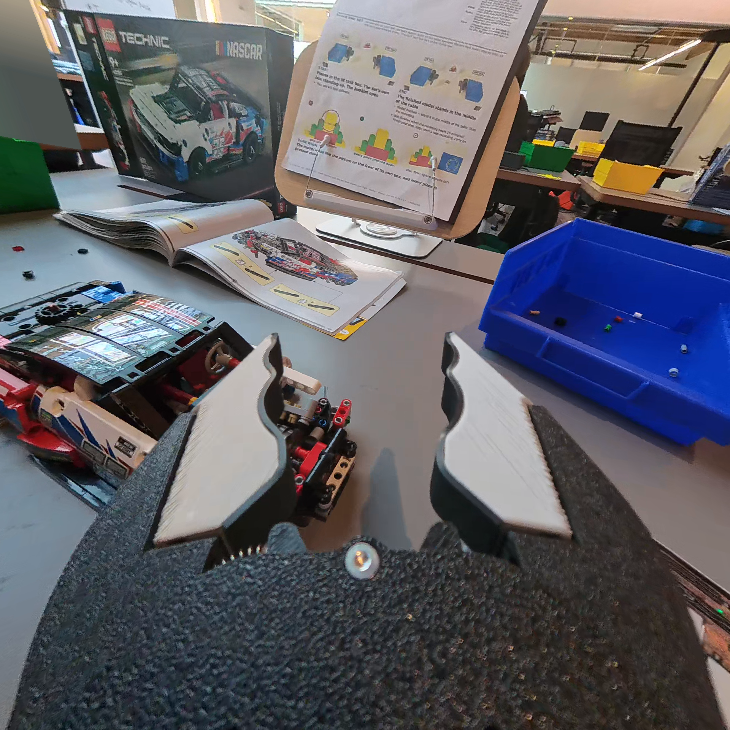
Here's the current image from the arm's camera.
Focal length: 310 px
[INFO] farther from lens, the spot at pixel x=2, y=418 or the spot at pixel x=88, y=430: the spot at pixel x=2, y=418
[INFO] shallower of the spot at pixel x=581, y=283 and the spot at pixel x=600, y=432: the spot at pixel x=600, y=432
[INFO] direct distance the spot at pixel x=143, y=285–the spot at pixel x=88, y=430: 0.26 m
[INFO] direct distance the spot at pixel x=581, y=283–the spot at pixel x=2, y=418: 0.65 m
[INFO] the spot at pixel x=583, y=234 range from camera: 0.45 m
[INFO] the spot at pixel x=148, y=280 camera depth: 0.36 m
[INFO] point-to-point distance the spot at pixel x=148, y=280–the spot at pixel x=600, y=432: 0.50 m
